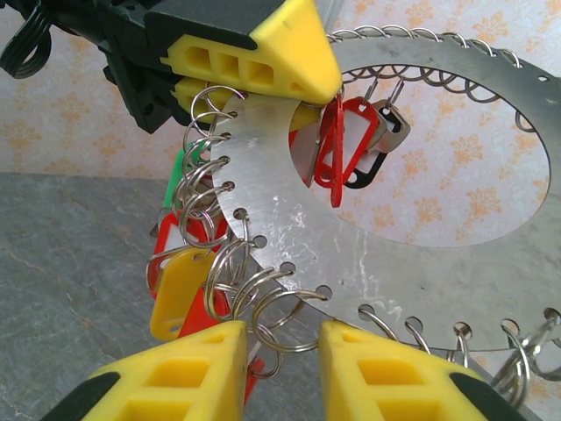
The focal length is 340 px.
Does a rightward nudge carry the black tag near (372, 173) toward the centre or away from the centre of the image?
away from the centre
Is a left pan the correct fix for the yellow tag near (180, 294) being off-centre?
yes
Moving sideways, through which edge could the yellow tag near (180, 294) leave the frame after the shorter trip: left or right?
left
